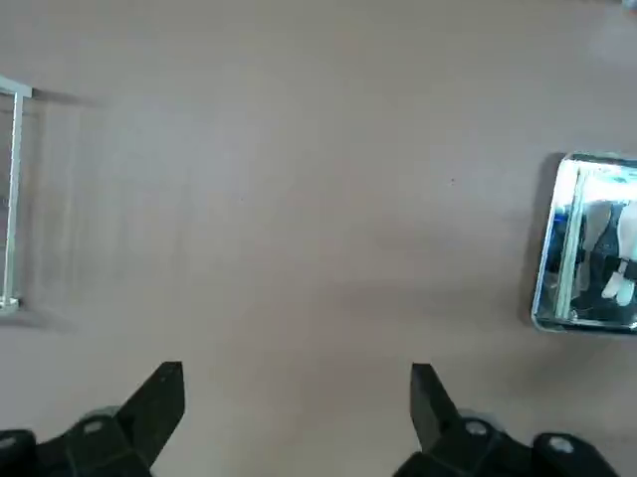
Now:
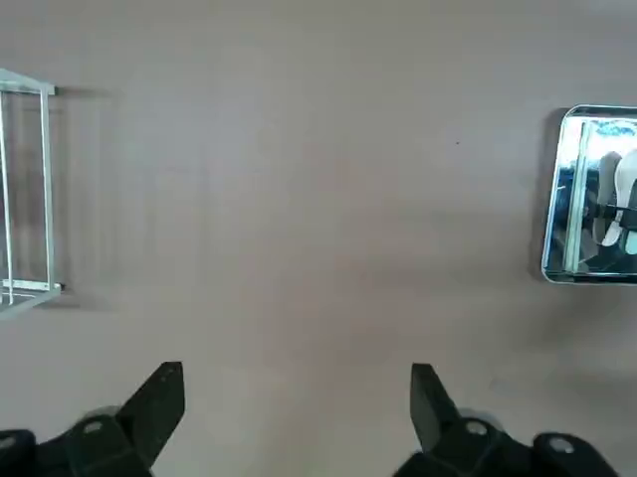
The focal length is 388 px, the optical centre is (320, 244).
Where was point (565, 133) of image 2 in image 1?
[561, 178]
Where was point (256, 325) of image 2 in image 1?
[229, 357]
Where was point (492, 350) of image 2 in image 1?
[477, 397]
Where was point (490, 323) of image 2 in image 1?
[476, 368]
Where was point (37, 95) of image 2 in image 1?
[10, 96]
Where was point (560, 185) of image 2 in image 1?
[554, 230]
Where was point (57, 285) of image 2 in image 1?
[13, 301]
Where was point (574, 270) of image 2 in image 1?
[565, 318]
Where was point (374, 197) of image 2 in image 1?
[364, 229]
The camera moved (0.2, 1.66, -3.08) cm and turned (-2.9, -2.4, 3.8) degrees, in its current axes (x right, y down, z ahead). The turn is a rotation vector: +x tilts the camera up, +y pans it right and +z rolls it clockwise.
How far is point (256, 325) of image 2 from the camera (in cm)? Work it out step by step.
Same point in image 1: (229, 357)
Lens distortion: small
Without the rotation = (229, 357) rotated by (2.9, 2.4, -3.8) degrees = (254, 340)
Parallax in y = 340 - 325 = 15 px
Pixels from centre = 340 - 244 = 96 px
Depth = (focal length * move down - pixels from centre * move ahead) / parallax = (388 * 1.66 - 96 * (-3.08)) / 15 = (644.08 - (-295.68)) / 15 = 939.76 / 15 = 62.7 cm
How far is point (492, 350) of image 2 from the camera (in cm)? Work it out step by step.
Same point in image 1: (477, 397)
Lens distortion: small
Without the rotation = (477, 397) rotated by (2.9, 2.4, -3.8) degrees = (502, 366)
Parallax in y = 366 - 350 = 16 px
Pixels from centre = 366 - 244 = 122 px
Depth = (focal length * move down - pixels from centre * move ahead) / parallax = (388 * 1.66 - 122 * (-3.08)) / 16 = (644.08 - (-375.76)) / 16 = 1019.84 / 16 = 63.7 cm
